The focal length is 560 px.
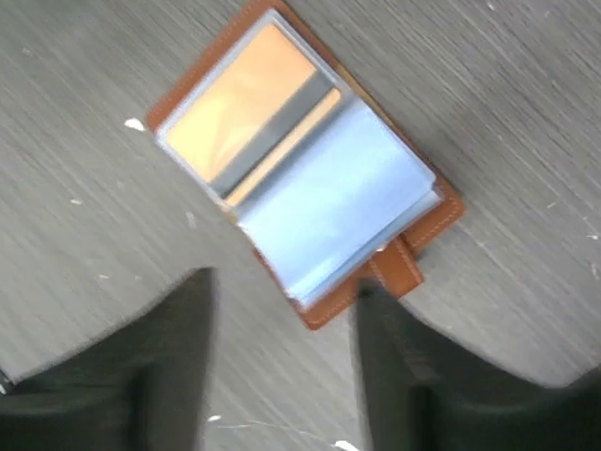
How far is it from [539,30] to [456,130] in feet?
0.200

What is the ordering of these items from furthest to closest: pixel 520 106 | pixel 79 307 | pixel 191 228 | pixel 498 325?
pixel 79 307 → pixel 191 228 → pixel 498 325 → pixel 520 106

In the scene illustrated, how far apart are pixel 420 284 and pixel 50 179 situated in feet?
0.755

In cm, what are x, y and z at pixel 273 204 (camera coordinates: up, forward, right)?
(1.1, 29.5, -1.4)

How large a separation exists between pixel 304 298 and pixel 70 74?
192mm

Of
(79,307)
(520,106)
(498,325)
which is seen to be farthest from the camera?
(79,307)

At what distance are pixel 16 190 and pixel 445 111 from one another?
26.4cm

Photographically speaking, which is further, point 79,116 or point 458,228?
point 79,116

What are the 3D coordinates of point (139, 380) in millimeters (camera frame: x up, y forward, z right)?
(-22, 80, -23)

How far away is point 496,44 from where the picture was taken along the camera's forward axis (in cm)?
27.4

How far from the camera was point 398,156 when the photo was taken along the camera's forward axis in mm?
277

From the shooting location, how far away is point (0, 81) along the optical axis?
33.7 centimetres

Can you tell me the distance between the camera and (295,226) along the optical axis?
291mm

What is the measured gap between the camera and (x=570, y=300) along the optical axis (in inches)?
11.28

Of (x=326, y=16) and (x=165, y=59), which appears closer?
(x=326, y=16)

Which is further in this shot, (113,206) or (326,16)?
(113,206)

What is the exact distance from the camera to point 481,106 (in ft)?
0.919

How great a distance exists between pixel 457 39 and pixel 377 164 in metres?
0.074

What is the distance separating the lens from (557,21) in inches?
10.49

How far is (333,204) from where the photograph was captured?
28.4 centimetres

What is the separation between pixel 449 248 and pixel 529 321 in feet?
0.184

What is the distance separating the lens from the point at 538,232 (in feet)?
0.934

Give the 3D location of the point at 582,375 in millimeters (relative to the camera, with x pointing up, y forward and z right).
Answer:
(-78, 291, 147)
